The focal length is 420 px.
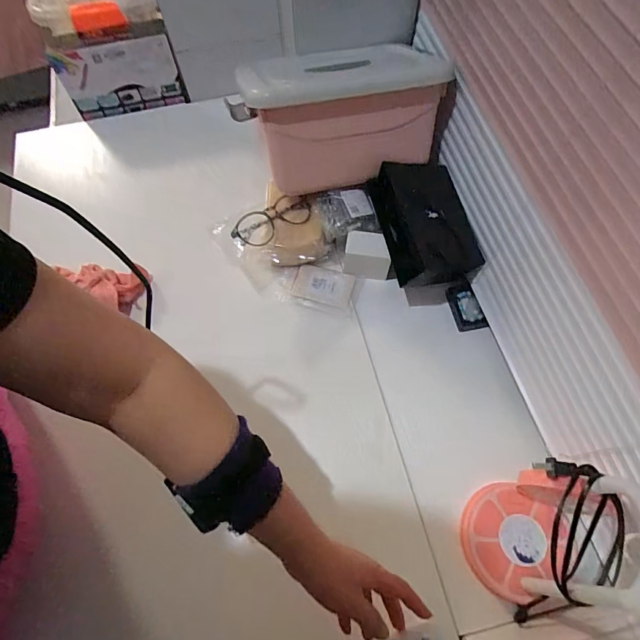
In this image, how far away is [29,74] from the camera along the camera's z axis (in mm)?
849

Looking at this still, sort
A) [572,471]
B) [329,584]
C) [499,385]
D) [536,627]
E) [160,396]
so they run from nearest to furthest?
[160,396] < [329,584] < [572,471] < [536,627] < [499,385]

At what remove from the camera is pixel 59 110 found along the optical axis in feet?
2.931

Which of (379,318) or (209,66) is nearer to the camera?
(379,318)

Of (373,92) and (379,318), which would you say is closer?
(373,92)

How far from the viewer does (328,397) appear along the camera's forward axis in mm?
614

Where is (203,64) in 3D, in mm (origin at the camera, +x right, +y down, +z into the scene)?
(-233, -514, 845)

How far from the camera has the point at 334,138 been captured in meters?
0.591

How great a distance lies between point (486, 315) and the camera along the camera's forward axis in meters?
0.632

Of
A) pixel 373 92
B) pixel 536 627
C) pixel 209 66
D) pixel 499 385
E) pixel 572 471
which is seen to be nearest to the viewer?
pixel 572 471

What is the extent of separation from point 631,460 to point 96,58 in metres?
1.090

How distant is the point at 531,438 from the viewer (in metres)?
0.577

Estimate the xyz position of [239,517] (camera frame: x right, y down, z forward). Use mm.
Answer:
(-73, 181, 385)

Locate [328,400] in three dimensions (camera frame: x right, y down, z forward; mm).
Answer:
(12, 118, 612)

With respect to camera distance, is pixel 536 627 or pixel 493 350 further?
pixel 493 350

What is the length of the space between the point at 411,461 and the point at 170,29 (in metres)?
0.927

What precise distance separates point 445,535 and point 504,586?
0.302 ft

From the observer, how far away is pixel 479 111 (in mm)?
567

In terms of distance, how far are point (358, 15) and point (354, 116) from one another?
0.202 m

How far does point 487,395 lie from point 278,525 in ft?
1.239

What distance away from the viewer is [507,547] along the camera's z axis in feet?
1.638

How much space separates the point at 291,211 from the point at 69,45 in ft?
2.046

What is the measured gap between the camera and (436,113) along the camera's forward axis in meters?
0.586
